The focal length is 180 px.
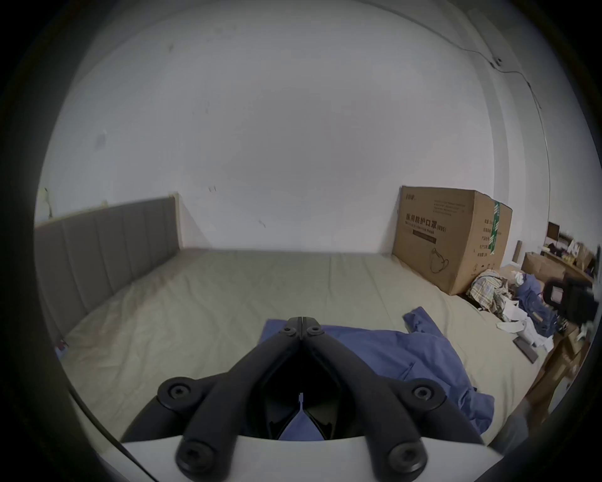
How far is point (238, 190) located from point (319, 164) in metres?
0.52

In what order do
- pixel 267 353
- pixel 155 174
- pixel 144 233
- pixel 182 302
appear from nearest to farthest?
pixel 267 353 → pixel 182 302 → pixel 144 233 → pixel 155 174

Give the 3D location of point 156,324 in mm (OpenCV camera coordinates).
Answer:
(-431, 246, 375)

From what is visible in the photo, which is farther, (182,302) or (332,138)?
(332,138)

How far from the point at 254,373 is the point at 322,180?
1.07 metres

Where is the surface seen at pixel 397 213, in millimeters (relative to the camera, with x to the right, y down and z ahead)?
(667, -196, 1117)

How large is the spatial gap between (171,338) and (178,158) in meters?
1.10

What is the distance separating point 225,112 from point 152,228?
0.82m

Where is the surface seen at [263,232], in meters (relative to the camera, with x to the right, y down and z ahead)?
(-0.238, -0.055, 1.097)

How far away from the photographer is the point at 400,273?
2.795 ft

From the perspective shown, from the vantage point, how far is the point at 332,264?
950 millimetres

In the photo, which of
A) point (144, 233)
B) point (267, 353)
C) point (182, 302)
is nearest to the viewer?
point (267, 353)

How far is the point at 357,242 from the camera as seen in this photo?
1154mm

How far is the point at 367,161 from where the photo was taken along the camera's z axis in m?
1.01

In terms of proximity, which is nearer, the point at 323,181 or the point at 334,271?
the point at 334,271

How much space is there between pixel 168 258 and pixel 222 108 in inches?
38.95

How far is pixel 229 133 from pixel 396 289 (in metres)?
1.25

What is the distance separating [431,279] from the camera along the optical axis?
762 mm

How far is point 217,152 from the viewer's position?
93.8 cm

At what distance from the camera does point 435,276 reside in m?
0.74

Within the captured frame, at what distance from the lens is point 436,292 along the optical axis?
0.65 meters

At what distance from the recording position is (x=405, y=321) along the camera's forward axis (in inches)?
19.09

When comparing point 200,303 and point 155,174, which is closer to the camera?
point 200,303
